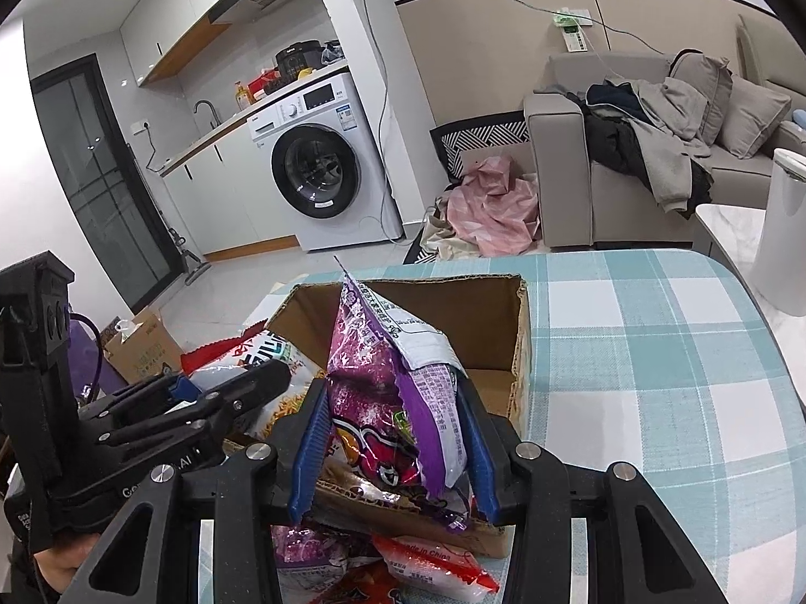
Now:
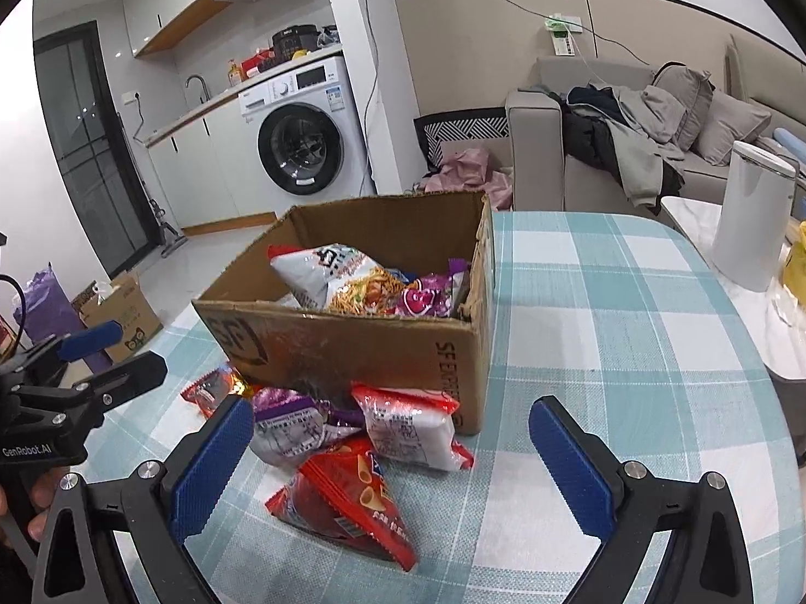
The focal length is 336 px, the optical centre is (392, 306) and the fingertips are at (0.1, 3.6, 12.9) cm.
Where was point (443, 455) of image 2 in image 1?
[466, 596]
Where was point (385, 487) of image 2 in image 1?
out of view
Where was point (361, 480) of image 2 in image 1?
out of view
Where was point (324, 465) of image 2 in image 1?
out of view
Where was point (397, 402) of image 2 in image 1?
[418, 560]
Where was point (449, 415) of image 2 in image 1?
[472, 578]
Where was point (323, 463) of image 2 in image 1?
out of view
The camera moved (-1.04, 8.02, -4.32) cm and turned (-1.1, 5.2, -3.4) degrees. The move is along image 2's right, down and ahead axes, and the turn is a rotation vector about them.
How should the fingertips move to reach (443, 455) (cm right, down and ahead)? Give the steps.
Same point in image 1: (466, 596)
Lens distortion: too large to triangulate
Estimated depth ≈ 18.8 cm
Right of the camera ≈ 3.1 cm
Down from the camera ≈ 9.1 cm
From the fingertips = (right, down, depth) − fingertips = (3.1, 9.1, 18.8) − (0.1, 3.6, 12.9) = (3.0, 5.5, 5.9) cm
Is that point where the fingertips would close? no
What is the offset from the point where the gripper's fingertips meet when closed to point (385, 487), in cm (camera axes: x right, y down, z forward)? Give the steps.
Same point in image 1: out of view, so can't triangulate
Estimated depth ≈ 18.0 cm
Right of the camera ≈ -0.4 cm
Down from the camera ≈ 10.8 cm
From the fingertips = (right, down, depth) − fingertips = (-0.4, 10.8, 18.0) − (0.1, 3.6, 12.9) = (-0.5, 7.2, 5.1) cm
Is that point where the fingertips would close? no
